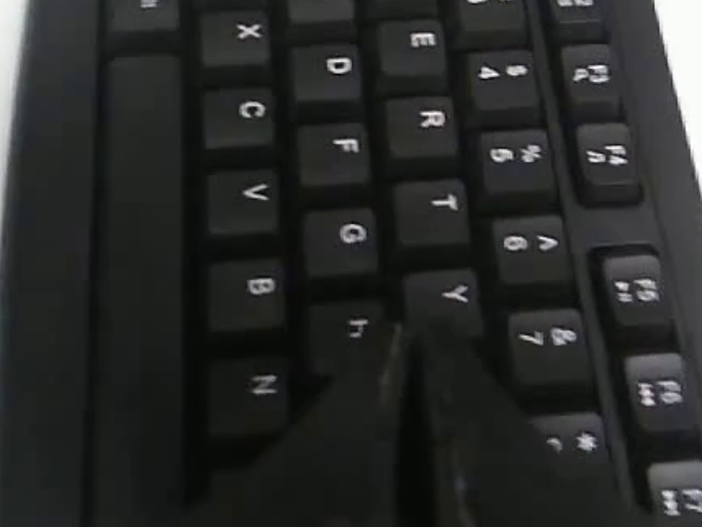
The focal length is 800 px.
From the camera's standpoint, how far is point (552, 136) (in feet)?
0.55

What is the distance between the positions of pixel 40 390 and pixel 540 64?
0.395 ft

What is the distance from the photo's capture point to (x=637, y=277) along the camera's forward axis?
0.16m

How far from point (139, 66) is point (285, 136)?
3.5 cm

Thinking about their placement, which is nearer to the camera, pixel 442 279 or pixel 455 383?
pixel 455 383

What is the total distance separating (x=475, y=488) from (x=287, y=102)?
11.5cm

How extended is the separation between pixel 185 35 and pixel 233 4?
0.01 metres

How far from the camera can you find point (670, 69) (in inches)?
6.77

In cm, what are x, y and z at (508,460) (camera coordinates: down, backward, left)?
(1.9, -7.8, -1.5)

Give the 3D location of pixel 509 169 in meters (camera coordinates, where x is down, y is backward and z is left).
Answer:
(-0.019, -0.163, -0.033)

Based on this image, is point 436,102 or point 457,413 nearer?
point 457,413

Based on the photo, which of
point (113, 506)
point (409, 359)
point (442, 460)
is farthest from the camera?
point (113, 506)

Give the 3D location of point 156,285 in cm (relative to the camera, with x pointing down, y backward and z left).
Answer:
(0.4, -15.9, 3.7)

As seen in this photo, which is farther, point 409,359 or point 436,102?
point 436,102

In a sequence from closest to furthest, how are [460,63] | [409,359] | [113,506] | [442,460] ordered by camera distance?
[442,460] < [409,359] < [113,506] < [460,63]

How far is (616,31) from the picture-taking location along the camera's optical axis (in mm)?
173

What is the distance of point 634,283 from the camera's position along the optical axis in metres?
0.15

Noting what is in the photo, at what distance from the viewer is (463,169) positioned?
0.17 meters

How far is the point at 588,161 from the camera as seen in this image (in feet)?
0.53

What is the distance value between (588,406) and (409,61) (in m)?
0.08

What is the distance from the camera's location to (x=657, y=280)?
0.510ft

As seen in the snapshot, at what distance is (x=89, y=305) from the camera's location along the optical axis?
0.527 ft

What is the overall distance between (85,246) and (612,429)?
4.23 inches
